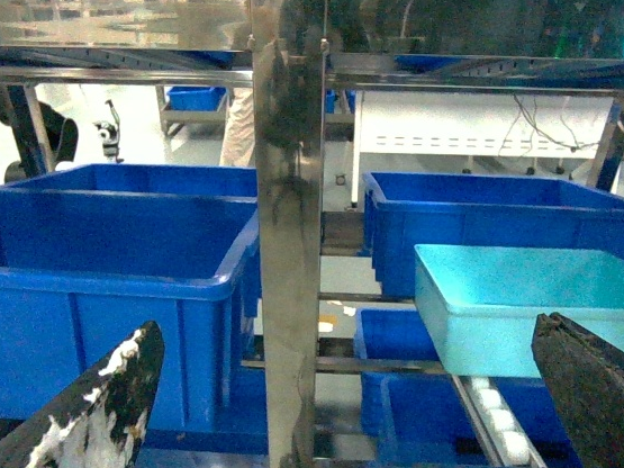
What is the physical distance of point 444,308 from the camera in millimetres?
575

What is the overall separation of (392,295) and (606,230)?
14.76 inches

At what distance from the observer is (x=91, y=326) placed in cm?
42.7

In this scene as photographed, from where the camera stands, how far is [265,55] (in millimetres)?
232

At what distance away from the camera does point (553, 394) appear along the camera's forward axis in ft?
0.334

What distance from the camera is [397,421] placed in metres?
0.960

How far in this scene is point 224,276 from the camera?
16.76 inches

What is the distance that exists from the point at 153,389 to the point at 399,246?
0.714 metres

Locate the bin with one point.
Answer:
(528, 302)

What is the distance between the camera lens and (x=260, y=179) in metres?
0.274

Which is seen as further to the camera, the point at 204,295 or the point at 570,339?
the point at 204,295

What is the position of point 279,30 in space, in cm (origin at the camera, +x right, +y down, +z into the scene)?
(-1.6, -10.1, 22.6)

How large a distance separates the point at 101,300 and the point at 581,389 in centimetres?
40.8

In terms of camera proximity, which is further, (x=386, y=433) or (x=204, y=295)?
(x=386, y=433)

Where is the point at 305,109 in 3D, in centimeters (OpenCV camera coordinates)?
(-0.4, -6.7, 24.5)

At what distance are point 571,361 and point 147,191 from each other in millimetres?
1102

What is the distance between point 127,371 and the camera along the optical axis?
8.2 centimetres

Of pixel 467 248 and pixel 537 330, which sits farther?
pixel 467 248
